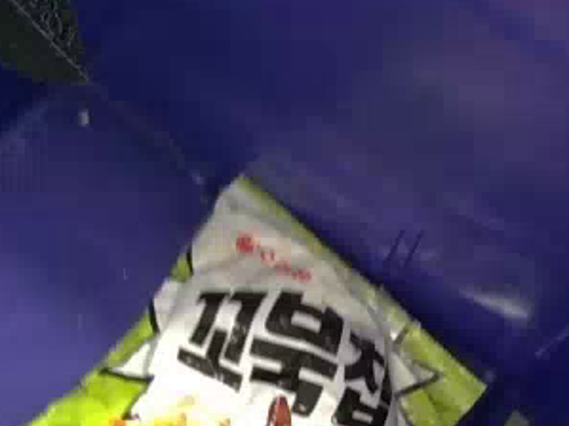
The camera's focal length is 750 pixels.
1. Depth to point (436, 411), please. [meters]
0.358 m
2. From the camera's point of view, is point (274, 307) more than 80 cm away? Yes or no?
No
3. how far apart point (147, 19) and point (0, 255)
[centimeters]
15.4 cm
